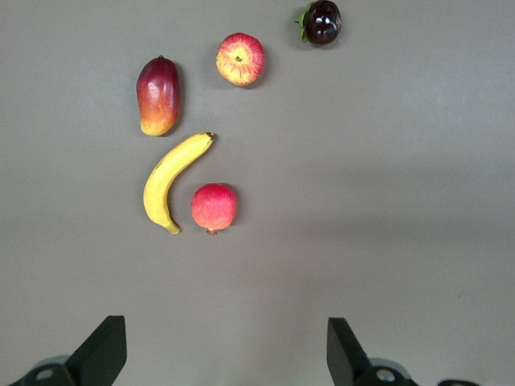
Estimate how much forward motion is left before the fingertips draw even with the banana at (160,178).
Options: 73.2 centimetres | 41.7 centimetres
41.7 centimetres
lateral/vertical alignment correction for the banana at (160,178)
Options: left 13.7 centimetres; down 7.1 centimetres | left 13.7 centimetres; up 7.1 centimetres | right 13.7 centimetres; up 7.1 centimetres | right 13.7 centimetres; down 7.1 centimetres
left 13.7 centimetres; up 7.1 centimetres
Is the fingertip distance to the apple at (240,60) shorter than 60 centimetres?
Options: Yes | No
Yes
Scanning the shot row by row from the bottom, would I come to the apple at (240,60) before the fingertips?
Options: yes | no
no
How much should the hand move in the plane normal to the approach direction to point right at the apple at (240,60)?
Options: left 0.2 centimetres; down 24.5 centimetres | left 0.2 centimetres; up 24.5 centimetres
left 0.2 centimetres; up 24.5 centimetres
